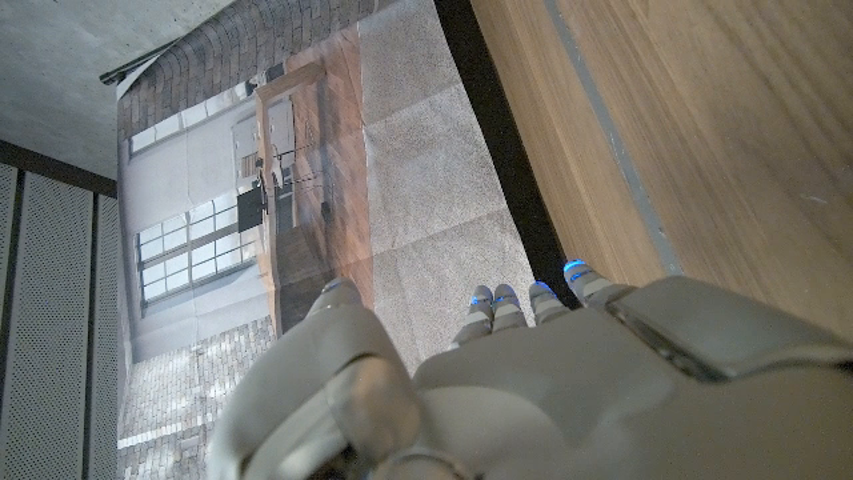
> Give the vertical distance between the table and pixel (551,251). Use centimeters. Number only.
1.5
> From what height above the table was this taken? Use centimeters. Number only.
12.8
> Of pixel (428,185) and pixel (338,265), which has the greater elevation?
pixel (338,265)
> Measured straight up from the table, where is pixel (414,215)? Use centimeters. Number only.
20.8
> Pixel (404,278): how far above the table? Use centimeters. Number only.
24.8
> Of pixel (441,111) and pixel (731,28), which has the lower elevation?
pixel (731,28)
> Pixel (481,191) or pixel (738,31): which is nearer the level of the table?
pixel (738,31)
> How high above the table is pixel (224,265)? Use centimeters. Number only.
58.8
